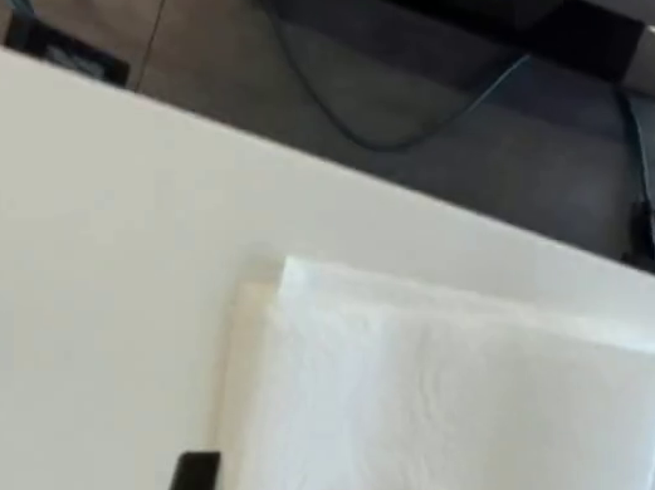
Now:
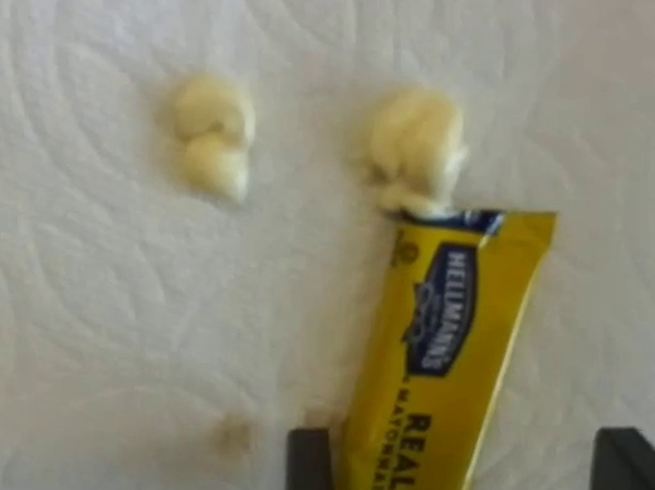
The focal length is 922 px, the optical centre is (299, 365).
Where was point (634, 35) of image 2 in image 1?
[504, 477]
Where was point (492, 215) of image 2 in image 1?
out of view
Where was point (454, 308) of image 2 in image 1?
out of view
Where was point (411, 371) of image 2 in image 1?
out of view
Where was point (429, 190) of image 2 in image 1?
out of view
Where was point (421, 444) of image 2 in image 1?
out of view
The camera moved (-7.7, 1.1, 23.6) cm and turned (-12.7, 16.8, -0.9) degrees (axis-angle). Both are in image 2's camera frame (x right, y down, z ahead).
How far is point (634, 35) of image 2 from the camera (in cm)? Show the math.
In image 1: (504, 477)
Lens distortion: small
With the camera's turn undone = (504, 477) rotated by (12.7, -16.8, 0.9) degrees = (229, 271)
Shift in x = 229 − 634 = -405 px
Pixels from centre = 229 − 299 = -70 px
Depth = (focal length × move right − pixels from centre × move ahead) / shift = (922 × (-7.7) − (-70) × 23.6) / (-405) = (-7099.4 − (-1652)) / (-405) = -5447.4 / (-405) = 13.5 cm
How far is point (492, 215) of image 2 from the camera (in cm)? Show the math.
In image 1: out of view, so can't triangulate
Depth ≈ 14.3 cm
